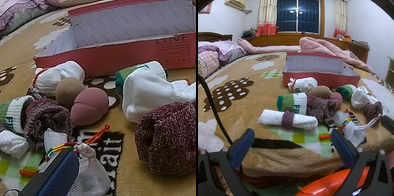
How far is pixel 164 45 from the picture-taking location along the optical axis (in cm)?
26.3

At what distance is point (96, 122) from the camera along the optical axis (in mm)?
243

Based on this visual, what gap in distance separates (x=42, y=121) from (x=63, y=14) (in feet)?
3.046

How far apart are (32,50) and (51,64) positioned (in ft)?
1.129

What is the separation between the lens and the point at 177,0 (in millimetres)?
358

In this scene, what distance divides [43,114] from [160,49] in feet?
0.561

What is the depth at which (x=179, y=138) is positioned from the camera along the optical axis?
135mm

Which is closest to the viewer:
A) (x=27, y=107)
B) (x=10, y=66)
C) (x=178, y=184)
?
(x=178, y=184)

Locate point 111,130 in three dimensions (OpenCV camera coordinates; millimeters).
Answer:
(14, 35, 225)

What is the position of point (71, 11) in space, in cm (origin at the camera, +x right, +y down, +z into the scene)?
(-6.9, -19.1, 44.6)

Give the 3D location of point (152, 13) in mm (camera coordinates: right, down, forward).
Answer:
(103, -174, 394)

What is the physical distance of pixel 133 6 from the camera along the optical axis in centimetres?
39.9

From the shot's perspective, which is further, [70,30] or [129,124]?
[70,30]

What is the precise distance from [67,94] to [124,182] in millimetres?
131

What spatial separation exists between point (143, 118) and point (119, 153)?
58mm

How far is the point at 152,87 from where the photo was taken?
0.613ft

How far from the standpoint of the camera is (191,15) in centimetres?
36.6

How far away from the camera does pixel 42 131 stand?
222 millimetres

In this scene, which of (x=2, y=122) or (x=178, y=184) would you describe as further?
(x=2, y=122)

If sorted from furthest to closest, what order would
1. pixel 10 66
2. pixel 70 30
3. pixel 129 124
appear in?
pixel 10 66, pixel 70 30, pixel 129 124

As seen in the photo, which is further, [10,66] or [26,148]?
[10,66]

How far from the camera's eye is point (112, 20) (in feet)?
1.421

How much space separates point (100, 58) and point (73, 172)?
0.718 feet
